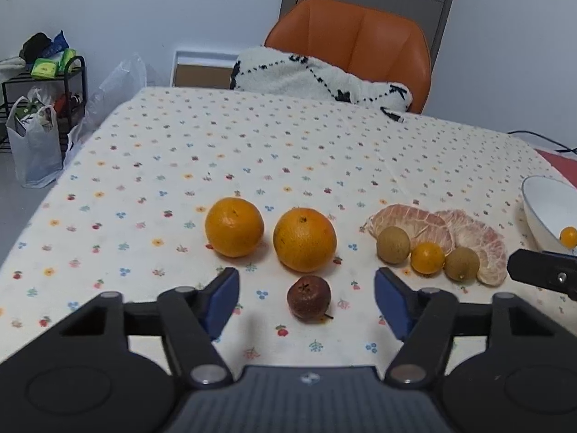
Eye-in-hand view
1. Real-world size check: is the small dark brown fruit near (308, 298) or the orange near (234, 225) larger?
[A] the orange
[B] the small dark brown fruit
[A]
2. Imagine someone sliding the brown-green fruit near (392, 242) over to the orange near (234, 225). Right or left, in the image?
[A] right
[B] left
[B]
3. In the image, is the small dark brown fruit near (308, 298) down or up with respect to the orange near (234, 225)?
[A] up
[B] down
[B]
